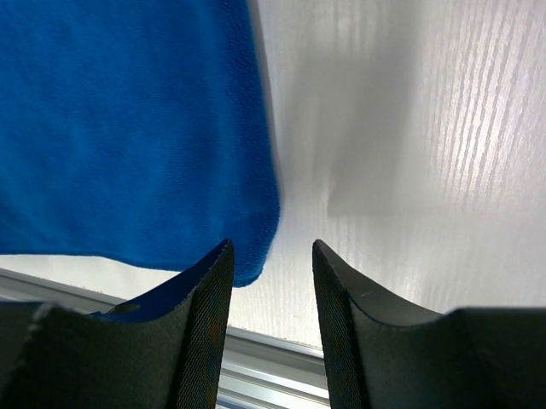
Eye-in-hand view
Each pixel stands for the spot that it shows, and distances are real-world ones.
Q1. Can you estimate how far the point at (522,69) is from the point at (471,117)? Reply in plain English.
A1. It comes to 2.0 centimeters.

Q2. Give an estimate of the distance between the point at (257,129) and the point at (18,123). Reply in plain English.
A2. The distance is about 14.8 centimeters.

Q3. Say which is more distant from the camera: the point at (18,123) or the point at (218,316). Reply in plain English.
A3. The point at (18,123) lies farther out.

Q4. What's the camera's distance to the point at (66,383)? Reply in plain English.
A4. It's roughly 3.8 centimeters from the lens.

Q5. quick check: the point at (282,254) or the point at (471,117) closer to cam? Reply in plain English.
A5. I'd say the point at (471,117).

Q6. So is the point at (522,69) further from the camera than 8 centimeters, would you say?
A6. Yes.

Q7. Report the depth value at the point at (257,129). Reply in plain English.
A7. It's roughly 14.7 centimeters from the lens.

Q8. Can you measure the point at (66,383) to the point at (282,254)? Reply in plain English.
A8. Close to 15.2 centimeters.

